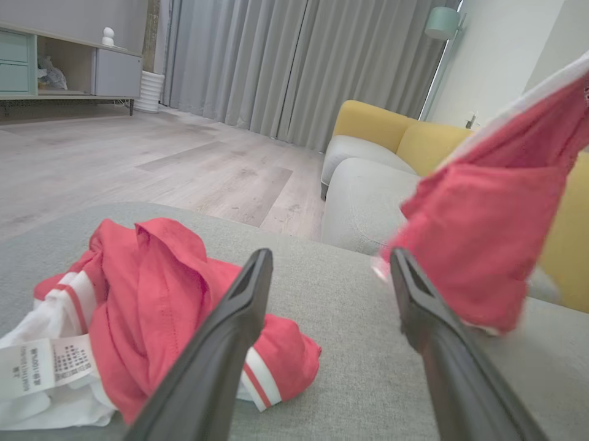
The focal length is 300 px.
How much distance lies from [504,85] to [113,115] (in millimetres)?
2851

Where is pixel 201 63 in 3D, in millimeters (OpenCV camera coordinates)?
(-1011, -1729, 3460)

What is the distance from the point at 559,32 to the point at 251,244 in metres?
2.085

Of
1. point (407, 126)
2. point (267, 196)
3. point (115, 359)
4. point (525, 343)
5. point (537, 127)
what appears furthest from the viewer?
point (407, 126)

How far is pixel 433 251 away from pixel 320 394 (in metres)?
0.156

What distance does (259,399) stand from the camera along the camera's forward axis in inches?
6.26

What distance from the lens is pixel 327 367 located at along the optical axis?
237mm

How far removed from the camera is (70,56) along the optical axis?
212.8 centimetres

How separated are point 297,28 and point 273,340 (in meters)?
3.716

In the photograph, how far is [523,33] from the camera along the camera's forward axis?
1712mm

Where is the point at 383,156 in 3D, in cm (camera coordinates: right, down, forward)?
(58.5, -42.4, 194.2)

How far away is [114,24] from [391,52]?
259.9cm

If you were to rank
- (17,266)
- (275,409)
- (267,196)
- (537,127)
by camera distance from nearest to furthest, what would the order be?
(275,409), (537,127), (17,266), (267,196)

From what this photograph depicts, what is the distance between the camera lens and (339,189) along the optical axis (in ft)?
3.577

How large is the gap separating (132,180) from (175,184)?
18.0cm

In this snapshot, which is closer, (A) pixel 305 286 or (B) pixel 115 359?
(B) pixel 115 359

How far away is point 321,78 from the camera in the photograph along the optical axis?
3364mm

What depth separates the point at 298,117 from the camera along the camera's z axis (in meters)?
3.534

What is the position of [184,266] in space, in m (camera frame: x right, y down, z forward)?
(-0.067, 0.028, 0.191)

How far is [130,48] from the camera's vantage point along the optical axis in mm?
2912

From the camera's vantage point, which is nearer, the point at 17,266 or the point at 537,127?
the point at 537,127

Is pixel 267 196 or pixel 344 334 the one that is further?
pixel 267 196

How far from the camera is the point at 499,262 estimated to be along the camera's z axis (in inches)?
9.80
